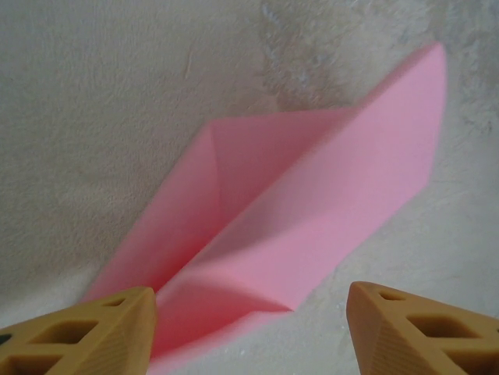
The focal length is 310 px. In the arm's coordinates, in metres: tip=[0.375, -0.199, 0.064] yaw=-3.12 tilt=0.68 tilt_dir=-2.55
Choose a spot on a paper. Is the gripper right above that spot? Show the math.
Paper: at (313, 226)
Where the gripper would land: (210, 269)
Offset right in the image ≈ 0.057 m
Offset up in the image ≈ 0.008 m
Image right, in the arm's axes = (cos(yaw), sin(yaw)) = (cos(-3.12), sin(-3.12)) = (-1.000, -0.022)
Image up, in the arm's axes = (-sin(yaw), cos(yaw)) = (0.022, -1.000)
Move = offset right × image right + offset up × image up = 0.057 × (-1.000, -0.022) + 0.008 × (0.022, -1.000) = (-0.057, -0.009) m
New position = tip + move = (0.375, -0.199) + (-0.057, -0.009) = (0.318, -0.208) m
Distance to move = √((-0.057)² + (-0.009)²) = 0.058 m
Lined up (within 0.02 m)? 0.058 ≥ 0.02, so no
